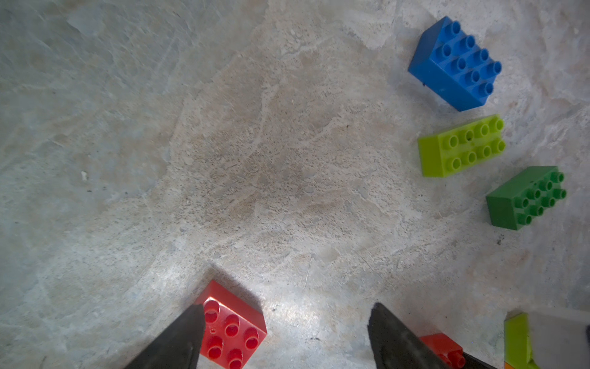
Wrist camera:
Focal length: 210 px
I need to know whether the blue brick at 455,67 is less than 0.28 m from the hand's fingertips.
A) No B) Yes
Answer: B
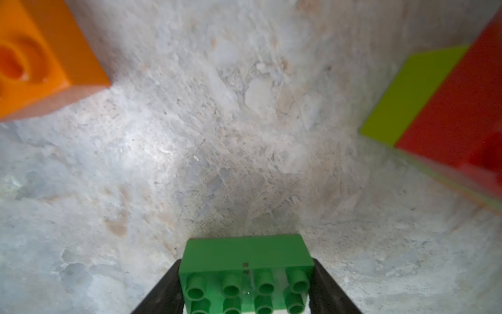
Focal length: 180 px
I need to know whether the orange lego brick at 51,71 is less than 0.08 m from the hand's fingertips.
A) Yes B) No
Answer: B
